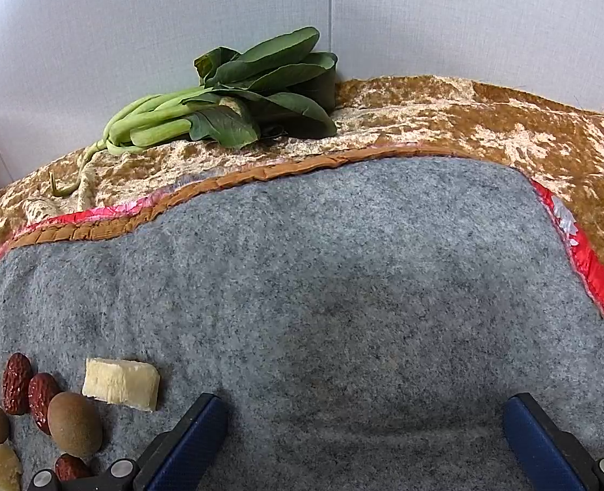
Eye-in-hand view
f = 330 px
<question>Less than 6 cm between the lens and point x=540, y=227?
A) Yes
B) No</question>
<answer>B)</answer>
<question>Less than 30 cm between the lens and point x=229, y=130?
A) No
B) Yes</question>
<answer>B)</answer>
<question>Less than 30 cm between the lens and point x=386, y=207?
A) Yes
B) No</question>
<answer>A)</answer>
